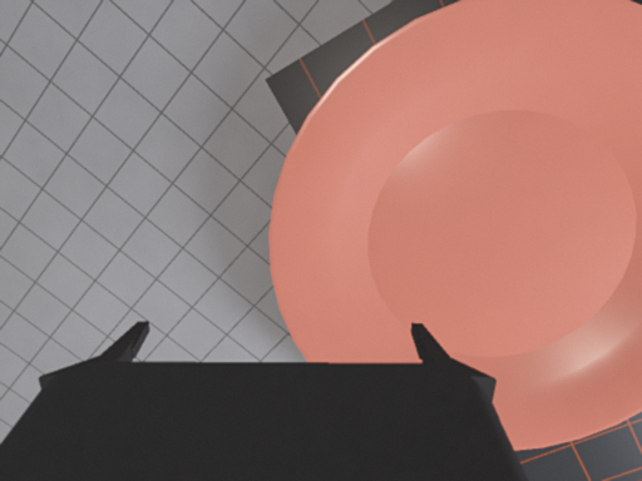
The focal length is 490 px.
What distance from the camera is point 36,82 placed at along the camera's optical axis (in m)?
0.273

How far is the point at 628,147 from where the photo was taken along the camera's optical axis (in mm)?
256

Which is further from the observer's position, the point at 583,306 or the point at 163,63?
the point at 583,306

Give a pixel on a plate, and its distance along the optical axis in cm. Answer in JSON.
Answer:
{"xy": [479, 208], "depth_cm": 27.4}

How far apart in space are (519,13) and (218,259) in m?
0.209

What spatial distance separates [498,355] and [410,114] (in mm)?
159

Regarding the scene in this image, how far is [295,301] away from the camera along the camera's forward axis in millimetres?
282

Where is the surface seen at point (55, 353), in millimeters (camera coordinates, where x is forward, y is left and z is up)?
(332, 181, -78)

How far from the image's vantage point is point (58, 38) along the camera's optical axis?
26.5 centimetres

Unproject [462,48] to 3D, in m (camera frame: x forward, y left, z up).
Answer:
(0.236, -0.069, 0.094)

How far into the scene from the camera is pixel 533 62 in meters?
0.241

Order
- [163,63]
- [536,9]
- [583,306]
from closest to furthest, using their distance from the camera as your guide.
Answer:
[536,9], [163,63], [583,306]

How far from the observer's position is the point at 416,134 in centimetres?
26.2

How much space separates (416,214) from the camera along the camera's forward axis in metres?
0.278

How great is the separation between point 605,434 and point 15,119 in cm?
41.6

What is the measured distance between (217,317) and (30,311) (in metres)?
0.126

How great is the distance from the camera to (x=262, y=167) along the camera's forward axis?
0.918 feet
